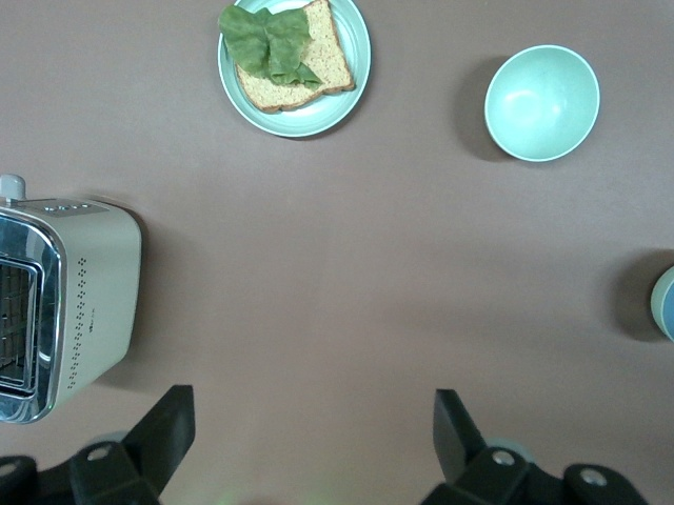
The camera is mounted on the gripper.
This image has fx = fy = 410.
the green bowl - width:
13.3 centimetres
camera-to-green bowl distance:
52.9 centimetres
